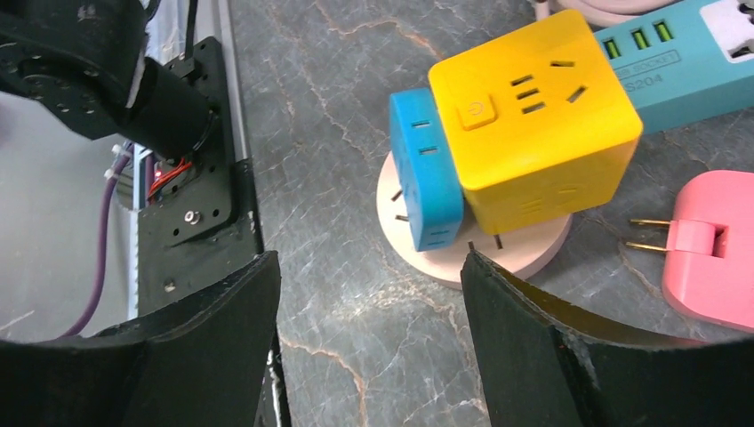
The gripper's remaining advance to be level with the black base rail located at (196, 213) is 0.105 m.
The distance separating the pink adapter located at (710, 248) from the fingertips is 0.144 m.
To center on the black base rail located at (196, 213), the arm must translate left.
